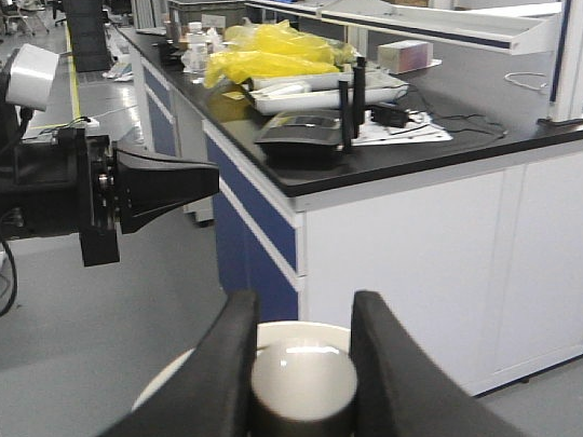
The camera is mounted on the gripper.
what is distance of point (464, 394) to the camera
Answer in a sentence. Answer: Its depth is about 8.2 cm.
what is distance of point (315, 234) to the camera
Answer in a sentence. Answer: Its depth is about 106.4 cm.
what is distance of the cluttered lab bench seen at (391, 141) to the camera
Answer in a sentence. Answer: Its depth is about 121.2 cm.
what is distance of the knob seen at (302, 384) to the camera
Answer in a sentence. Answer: Its depth is about 9.9 cm.
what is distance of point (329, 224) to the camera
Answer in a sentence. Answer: Its depth is about 106.8 cm.
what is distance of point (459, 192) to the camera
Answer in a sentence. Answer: Its depth is about 115.4 cm.
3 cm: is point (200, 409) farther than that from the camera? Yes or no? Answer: Yes.
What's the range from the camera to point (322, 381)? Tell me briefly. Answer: 10.0 cm or so.
